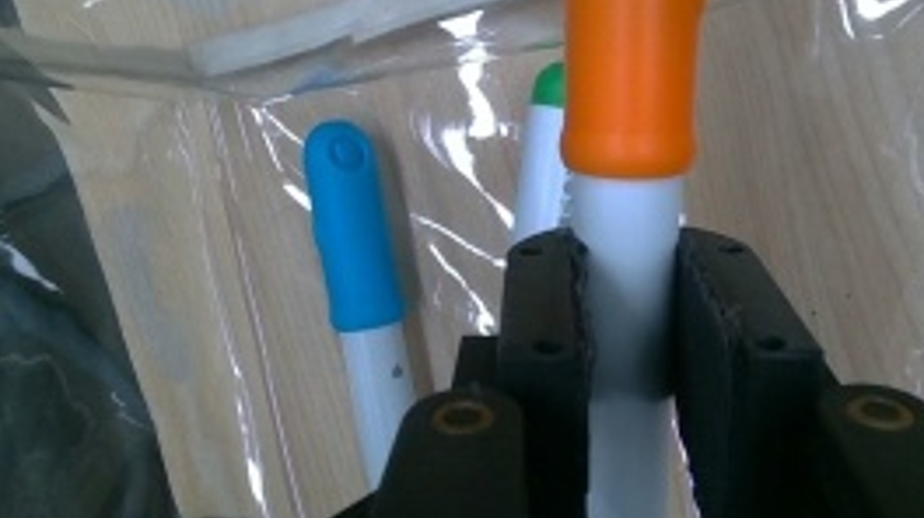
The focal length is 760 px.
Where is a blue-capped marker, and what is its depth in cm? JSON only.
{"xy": [351, 229], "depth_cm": 17.0}
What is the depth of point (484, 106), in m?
0.178
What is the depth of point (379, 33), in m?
0.177
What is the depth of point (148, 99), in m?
0.188
